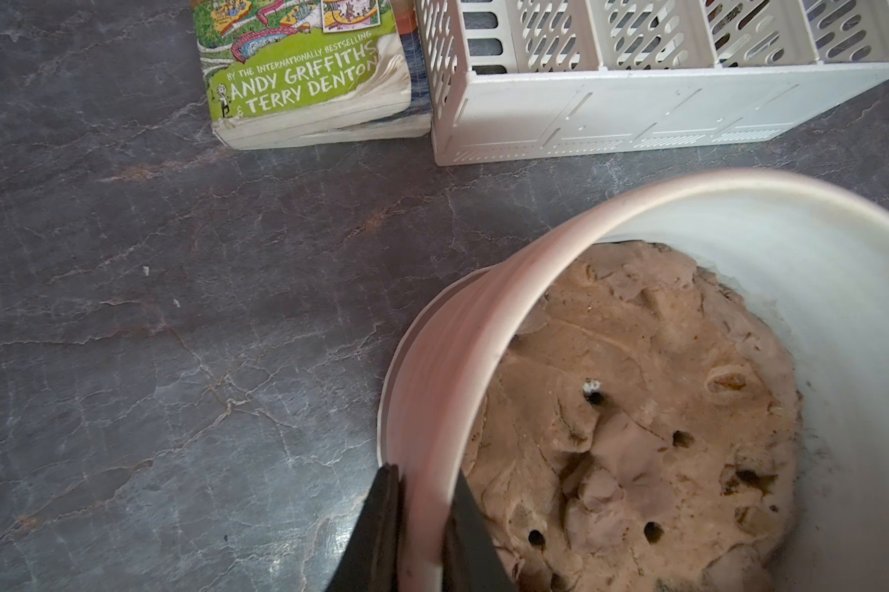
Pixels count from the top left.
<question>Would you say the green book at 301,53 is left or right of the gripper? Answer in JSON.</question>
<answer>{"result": "left"}</answer>
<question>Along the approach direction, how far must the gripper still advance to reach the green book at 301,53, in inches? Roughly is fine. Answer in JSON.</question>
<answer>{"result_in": 8}</answer>
